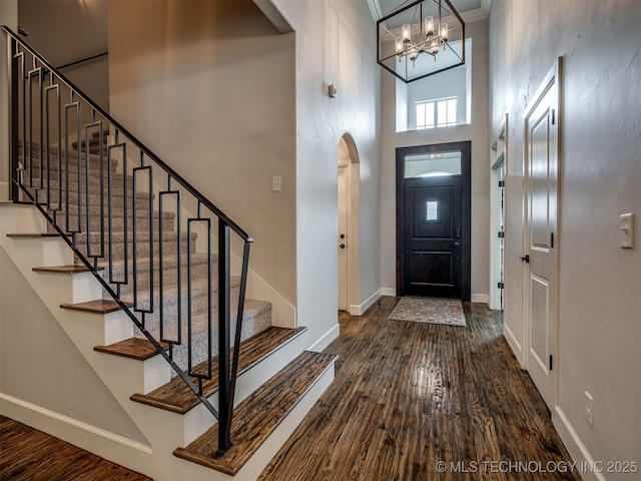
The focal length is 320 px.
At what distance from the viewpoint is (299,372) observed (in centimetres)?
227

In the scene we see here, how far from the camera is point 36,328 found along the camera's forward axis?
1889 millimetres

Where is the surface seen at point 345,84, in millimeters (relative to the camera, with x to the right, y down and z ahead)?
(282, -1787, 3723)

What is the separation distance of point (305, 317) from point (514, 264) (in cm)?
201

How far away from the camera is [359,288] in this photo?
4395mm

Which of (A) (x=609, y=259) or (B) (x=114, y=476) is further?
(B) (x=114, y=476)

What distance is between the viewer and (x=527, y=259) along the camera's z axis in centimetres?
254

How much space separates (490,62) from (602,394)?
472cm

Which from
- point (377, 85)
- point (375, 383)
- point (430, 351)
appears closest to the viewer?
point (375, 383)

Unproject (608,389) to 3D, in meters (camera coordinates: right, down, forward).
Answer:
(1.17, 0.60, 1.32)

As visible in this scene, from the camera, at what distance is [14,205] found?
1.92 metres

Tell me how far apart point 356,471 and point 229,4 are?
11.4 ft

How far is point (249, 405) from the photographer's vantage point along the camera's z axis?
6.08 ft

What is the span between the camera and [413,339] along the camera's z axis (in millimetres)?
3477

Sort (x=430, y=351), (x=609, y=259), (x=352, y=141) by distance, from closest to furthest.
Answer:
1. (x=609, y=259)
2. (x=430, y=351)
3. (x=352, y=141)

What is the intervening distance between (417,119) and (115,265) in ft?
18.0

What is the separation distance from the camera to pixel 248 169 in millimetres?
2703

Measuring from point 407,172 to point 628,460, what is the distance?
490cm

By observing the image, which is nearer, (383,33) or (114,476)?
(114,476)

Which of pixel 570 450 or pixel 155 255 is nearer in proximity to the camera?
pixel 570 450

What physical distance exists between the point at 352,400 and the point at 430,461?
0.67 m

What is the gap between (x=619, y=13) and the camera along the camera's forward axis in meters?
1.26

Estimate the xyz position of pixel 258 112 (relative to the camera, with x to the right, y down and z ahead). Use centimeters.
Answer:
(-51, -105, 266)
